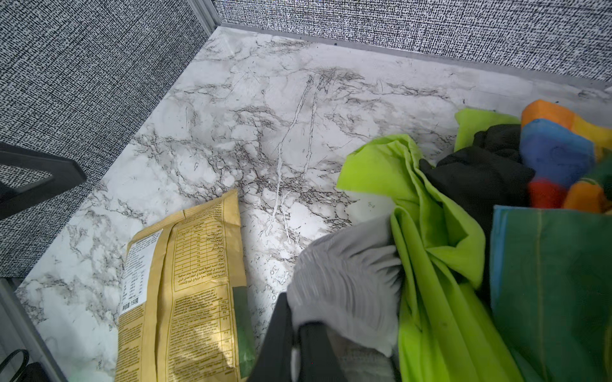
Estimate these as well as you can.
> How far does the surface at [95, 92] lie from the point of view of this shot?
0.465 metres
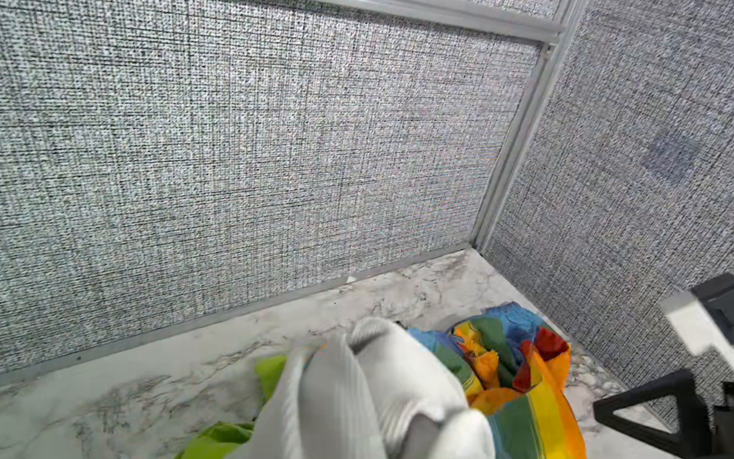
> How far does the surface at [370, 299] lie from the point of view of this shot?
0.729 metres
